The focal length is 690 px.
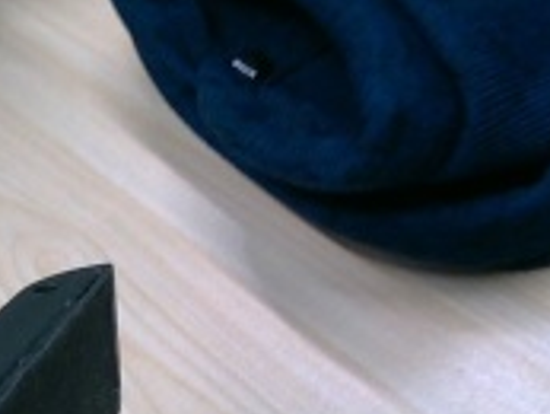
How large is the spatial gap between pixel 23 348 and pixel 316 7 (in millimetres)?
131

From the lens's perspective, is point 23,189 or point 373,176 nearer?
point 373,176

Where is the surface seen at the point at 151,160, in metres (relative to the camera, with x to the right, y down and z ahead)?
(-0.044, -0.016, 0.250)

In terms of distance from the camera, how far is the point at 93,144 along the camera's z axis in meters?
0.26

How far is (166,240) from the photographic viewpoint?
0.724ft

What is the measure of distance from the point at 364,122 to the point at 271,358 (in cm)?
6.7

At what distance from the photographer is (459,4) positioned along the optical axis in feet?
0.57

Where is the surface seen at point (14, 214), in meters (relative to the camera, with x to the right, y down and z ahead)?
(-0.092, 0.003, 0.249)

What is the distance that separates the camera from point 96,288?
0.283 ft

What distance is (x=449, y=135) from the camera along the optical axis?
15.7 cm

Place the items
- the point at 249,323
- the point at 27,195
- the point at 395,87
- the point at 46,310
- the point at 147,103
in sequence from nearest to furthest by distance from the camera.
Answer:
the point at 46,310 → the point at 395,87 → the point at 249,323 → the point at 27,195 → the point at 147,103

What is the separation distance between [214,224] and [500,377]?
0.330 feet

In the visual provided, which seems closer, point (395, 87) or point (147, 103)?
point (395, 87)

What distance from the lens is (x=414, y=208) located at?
0.17 metres

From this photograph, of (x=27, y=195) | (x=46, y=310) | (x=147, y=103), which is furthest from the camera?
(x=147, y=103)

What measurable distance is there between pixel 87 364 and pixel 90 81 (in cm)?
23.0

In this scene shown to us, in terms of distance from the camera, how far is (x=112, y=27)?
32.0 cm

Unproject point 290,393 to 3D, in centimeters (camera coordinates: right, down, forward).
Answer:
(0.4, 4.7, 17.3)

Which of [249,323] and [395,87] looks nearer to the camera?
[395,87]

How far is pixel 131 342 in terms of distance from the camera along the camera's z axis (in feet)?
0.65

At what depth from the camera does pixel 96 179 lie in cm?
25.0

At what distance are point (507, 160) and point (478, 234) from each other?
1.9 cm
